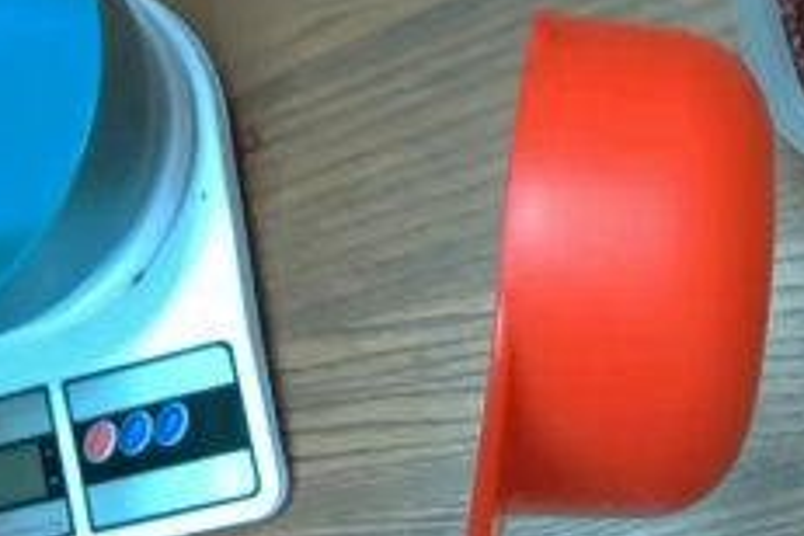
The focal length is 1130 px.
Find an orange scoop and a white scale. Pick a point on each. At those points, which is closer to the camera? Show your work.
Orange scoop: pixel (635, 241), depth: about 11.3 cm
White scale: pixel (78, 433), depth: about 40.3 cm
Comparison: 11.3 < 40.3
Answer: orange scoop
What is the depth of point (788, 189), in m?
0.377
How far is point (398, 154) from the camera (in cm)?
41.2
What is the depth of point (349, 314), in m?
0.407
